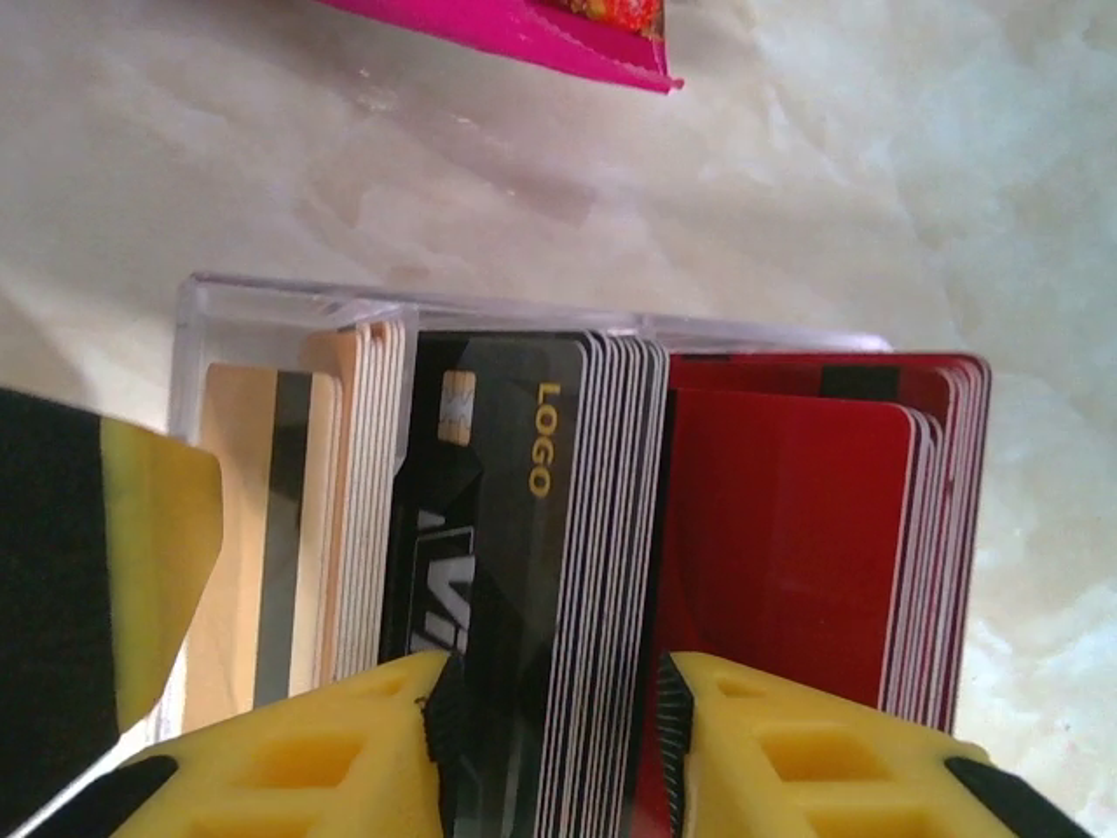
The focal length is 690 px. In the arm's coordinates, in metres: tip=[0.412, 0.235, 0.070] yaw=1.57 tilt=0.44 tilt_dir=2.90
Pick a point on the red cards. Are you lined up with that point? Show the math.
Red cards: pixel (786, 526)
Spot straight below the gripper: (563, 685)
Gap right in the image ≈ 0.028 m
Gap up in the image ≈ 0.023 m
Image right, in the arm's axes = (cos(yaw), sin(yaw)) = (cos(1.57), sin(1.57)) = (0.001, 1.000)
Image up, in the arm's axes = (-sin(yaw), cos(yaw)) = (-1.000, 0.001)
Move = gap right × image right + gap up × image up = 0.028 × (0.001, 1.000) + 0.023 × (-1.000, 0.001) = (-0.023, 0.028) m
New position = tip + move = (0.412, 0.235) + (-0.023, 0.028) = (0.389, 0.263) m
Distance to move = √((-0.023)² + 0.028²) = 0.036 m
Lined up (within 0.02 m)? 0.036 ≥ 0.02, so no
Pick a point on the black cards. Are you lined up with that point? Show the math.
Black cards: pixel (526, 526)
Spot straight below the gripper: (563, 685)
Gap right in the image ≈ -0.005 m
Gap up in the image ≈ 0.023 m
Image right, in the arm's axes = (cos(yaw), sin(yaw)) = (cos(1.57), sin(1.57)) = (0.001, 1.000)
Image up, in the arm's axes = (-sin(yaw), cos(yaw)) = (-1.000, 0.001)
Move = gap right × image right + gap up × image up = -0.005 × (0.001, 1.000) + 0.023 × (-1.000, 0.001) = (-0.023, -0.005) m
New position = tip + move = (0.412, 0.235) + (-0.023, -0.005) = (0.389, 0.230) m
Distance to move = √((-0.023)² + (-0.005)²) = 0.024 m
Lined up (within 0.02 m)? 0.024 ≥ 0.02, so no
